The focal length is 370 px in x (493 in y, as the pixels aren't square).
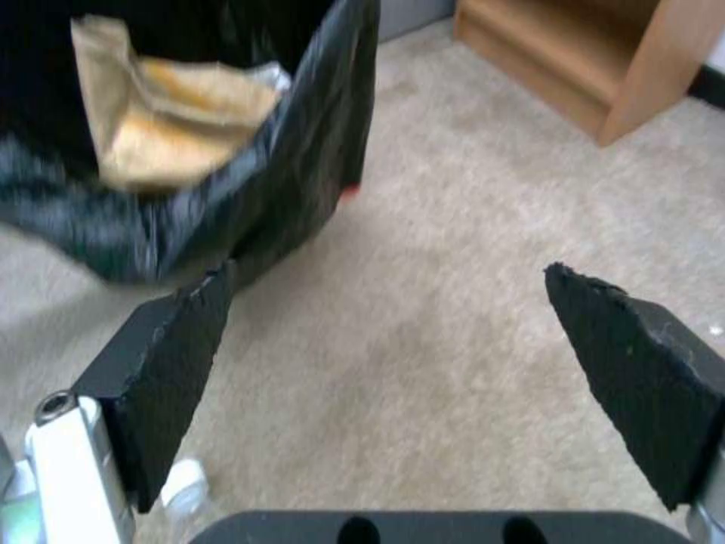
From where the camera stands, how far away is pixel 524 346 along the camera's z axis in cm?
41.5

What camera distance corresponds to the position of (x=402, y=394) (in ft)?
1.230

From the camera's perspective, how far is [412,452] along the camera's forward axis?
0.344 meters

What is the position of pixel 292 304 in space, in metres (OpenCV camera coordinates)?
(-0.082, 0.027, 0.426)

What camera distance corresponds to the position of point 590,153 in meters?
0.637

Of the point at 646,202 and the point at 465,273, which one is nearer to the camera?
the point at 465,273

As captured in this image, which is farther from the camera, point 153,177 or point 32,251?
point 32,251

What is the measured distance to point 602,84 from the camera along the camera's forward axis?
2.082 feet

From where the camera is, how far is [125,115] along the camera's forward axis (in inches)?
10.55

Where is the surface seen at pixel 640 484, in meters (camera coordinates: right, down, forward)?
(0.258, 0.148, 0.342)

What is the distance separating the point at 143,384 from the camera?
74mm

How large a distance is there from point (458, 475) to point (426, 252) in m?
0.218

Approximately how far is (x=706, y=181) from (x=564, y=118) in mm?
234

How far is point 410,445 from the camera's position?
1.139ft

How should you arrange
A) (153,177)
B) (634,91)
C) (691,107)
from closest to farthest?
(153,177)
(634,91)
(691,107)

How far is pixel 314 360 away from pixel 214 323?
0.289 meters

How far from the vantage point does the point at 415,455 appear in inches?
13.48

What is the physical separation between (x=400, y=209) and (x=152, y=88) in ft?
1.078

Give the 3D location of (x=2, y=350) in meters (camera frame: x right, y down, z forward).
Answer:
(-0.364, 0.058, 0.370)

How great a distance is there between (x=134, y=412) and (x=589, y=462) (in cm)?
39.8

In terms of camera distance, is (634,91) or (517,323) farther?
(634,91)

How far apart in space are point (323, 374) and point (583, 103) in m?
0.608

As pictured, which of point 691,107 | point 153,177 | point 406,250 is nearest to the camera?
point 153,177
